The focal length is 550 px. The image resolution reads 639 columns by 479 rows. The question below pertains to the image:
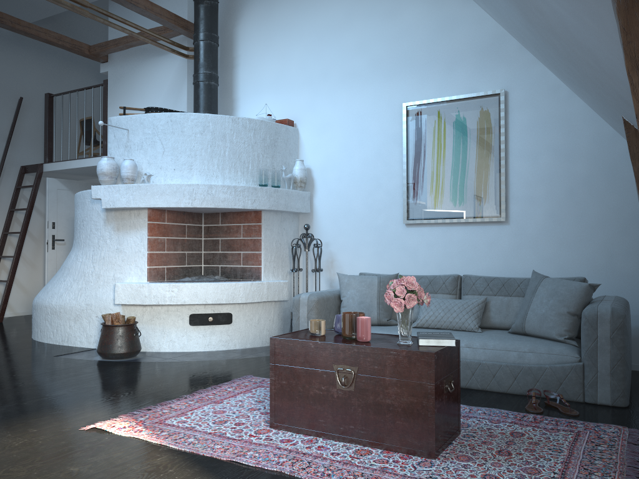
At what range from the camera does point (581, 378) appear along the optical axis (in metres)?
3.47

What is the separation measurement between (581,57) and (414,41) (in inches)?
94.4

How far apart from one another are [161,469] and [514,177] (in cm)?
383

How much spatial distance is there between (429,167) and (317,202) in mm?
1284

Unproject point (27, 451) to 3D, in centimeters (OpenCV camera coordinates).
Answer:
(-139, 101, 264)

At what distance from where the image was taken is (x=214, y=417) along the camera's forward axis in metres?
3.16

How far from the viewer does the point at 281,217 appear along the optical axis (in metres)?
5.79

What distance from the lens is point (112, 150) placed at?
5543mm

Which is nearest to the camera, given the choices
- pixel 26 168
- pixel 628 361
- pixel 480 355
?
pixel 628 361

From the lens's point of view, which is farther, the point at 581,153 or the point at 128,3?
the point at 128,3

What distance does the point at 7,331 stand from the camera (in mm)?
6609

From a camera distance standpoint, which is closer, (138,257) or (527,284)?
(527,284)

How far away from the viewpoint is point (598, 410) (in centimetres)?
331

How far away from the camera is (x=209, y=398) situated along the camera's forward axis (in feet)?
11.7

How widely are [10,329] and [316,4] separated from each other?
5316 mm

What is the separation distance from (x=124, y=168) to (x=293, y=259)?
1832mm

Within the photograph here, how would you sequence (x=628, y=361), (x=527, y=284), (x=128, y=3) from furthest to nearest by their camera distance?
1. (x=128, y=3)
2. (x=527, y=284)
3. (x=628, y=361)

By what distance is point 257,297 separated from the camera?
17.8 feet

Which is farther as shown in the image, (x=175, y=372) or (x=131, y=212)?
(x=131, y=212)

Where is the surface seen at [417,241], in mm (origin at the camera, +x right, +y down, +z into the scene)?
(954, 21, 5373)

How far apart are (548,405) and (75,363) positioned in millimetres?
3733

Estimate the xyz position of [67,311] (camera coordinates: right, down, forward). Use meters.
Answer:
(-2.56, 0.73, 5.61)

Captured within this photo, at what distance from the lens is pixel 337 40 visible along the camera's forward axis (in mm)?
5856
